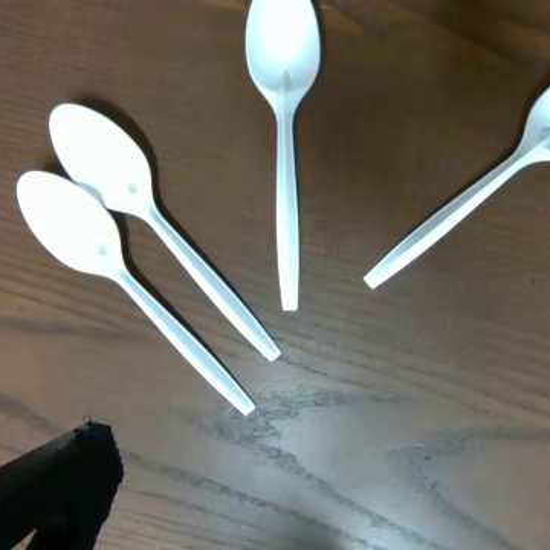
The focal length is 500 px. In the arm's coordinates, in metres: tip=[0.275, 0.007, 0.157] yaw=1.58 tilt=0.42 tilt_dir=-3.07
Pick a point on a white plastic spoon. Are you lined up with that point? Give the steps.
White plastic spoon: at (283, 25)
Spot straight below the gripper: (349, 326)
Gap right in the image ~ -0.034 m
Gap up in the image ~ 0.151 m
Image right, in the arm's axes = (cos(yaw), sin(yaw)) = (cos(1.58), sin(1.58)) = (-0.009, 1.000)
Image up, in the arm's axes = (-sin(yaw), cos(yaw)) = (-1.000, -0.009)
Move = gap right * image right + gap up * image up = -0.034 * (-0.009, 1.000) + 0.151 * (-1.000, -0.009) = (-0.151, -0.035) m
Target = tip + move = (0.275, 0.007) + (-0.151, -0.035) = (0.124, -0.028) m
Distance to move = sqrt((-0.151)**2 + (-0.035)**2) = 0.155 m
Lined up (within 0.02 m)? 0.155 >= 0.02, so no
